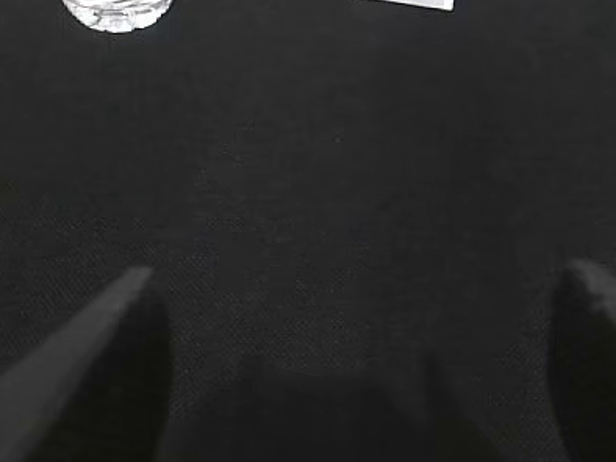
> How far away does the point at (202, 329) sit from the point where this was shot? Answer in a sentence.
I'd say 29.3 centimetres.
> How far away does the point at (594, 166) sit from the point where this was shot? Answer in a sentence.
The depth is 31.8 centimetres.
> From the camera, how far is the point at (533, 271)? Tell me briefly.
Roughly 29.4 centimetres from the viewpoint.
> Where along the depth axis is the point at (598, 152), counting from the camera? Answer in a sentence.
I'd say 32.2 centimetres.
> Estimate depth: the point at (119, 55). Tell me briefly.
Estimated at 37.2 centimetres.
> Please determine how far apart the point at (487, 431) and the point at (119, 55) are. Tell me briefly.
Estimated: 24.0 centimetres.
